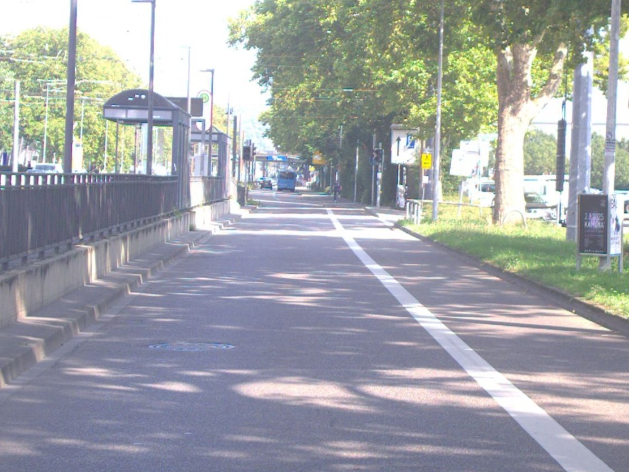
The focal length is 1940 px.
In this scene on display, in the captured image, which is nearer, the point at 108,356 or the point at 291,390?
the point at 291,390

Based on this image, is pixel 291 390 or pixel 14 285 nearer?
pixel 291 390

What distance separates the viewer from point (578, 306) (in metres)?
23.4

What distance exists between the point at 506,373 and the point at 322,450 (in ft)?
15.1

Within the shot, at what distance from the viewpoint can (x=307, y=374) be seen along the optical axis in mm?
15177

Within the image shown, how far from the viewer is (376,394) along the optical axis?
1376 cm

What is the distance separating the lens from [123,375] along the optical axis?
1491cm

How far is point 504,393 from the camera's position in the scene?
45.4 feet

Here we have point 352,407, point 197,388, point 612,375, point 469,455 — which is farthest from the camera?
point 612,375

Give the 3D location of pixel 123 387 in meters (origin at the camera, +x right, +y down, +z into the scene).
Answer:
(-1.38, 1.09, 14.01)

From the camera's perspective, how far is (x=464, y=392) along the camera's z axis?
46.0 feet

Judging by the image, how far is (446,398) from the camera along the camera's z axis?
13431 millimetres

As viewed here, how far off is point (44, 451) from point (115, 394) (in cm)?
298

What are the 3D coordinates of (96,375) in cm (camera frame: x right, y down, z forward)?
(-167, 106, 1486)

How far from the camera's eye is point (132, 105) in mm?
47053

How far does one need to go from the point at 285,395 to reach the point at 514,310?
945cm

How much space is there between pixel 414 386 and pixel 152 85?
33.4 meters

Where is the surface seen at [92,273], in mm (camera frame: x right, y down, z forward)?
(-2702, 455, 23652)

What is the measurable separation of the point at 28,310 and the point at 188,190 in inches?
1048

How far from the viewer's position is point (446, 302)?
2363 cm

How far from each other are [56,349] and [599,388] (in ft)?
15.5

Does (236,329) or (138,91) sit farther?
(138,91)

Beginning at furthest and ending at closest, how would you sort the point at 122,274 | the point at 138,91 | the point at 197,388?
the point at 138,91
the point at 122,274
the point at 197,388
